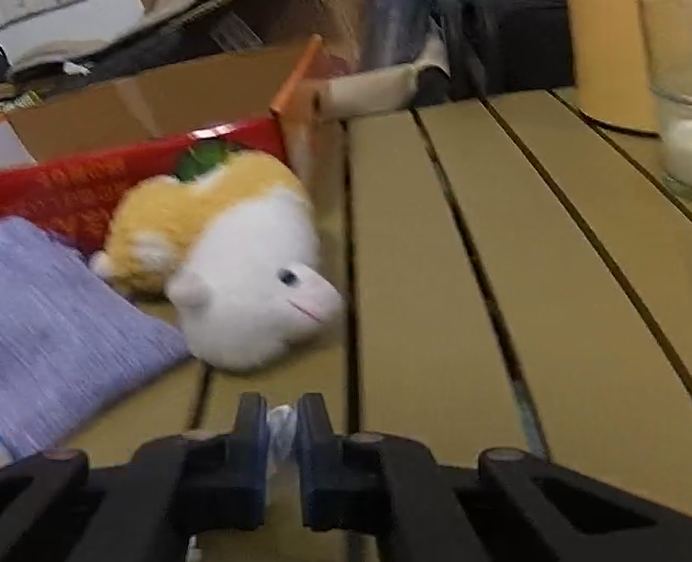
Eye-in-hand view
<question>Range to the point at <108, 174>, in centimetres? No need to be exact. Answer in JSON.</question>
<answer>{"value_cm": 33}</answer>
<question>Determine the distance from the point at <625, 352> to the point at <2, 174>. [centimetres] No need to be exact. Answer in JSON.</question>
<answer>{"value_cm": 34}</answer>
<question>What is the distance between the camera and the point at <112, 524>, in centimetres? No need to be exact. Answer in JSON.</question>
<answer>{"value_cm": 7}</answer>
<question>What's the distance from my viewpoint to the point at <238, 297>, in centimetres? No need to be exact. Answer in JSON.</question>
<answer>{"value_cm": 23}</answer>
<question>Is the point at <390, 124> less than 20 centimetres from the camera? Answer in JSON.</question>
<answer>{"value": false}</answer>
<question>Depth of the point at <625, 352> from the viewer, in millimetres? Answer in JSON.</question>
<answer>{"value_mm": 217}</answer>
